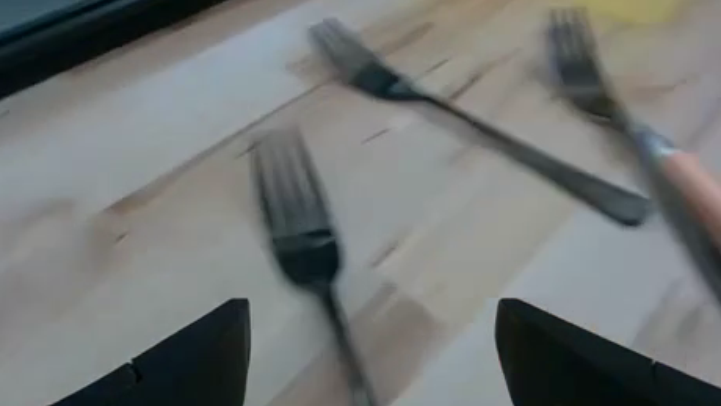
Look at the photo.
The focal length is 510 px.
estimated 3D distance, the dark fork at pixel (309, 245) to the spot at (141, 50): 15.5 cm
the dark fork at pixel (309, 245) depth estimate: 19.0 cm
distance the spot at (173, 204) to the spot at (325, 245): 6.4 cm
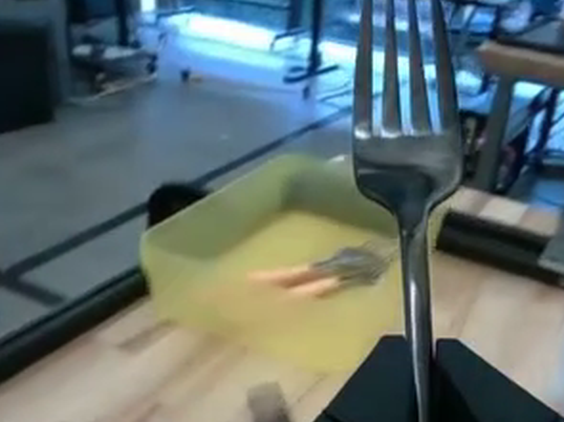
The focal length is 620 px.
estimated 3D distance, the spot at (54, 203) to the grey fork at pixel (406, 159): 264.5 cm
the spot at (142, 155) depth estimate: 310.8 cm
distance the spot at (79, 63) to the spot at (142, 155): 121.6 cm
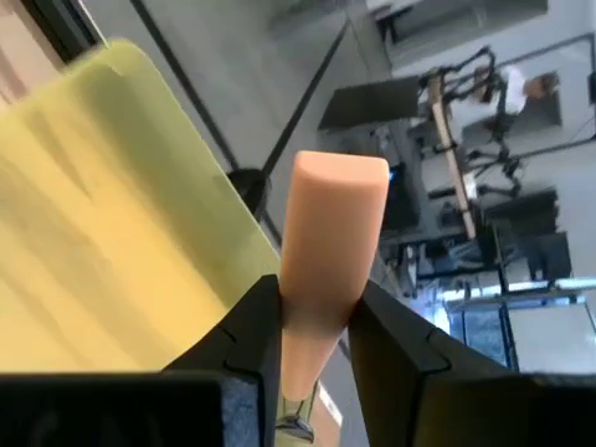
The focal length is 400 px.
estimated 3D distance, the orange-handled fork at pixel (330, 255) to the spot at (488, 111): 375.2 cm
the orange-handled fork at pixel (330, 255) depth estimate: 8.1 cm
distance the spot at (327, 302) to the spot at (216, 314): 23.8 cm
